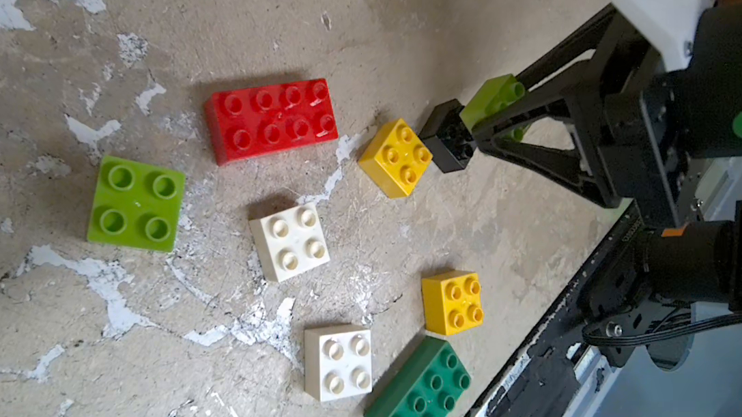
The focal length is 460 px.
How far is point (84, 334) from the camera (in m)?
0.204
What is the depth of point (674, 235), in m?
0.385
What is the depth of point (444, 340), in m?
0.305
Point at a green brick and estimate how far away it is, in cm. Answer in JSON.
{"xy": [407, 412], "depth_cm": 26.6}
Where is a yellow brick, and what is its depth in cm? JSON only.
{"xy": [397, 159], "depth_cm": 26.7}
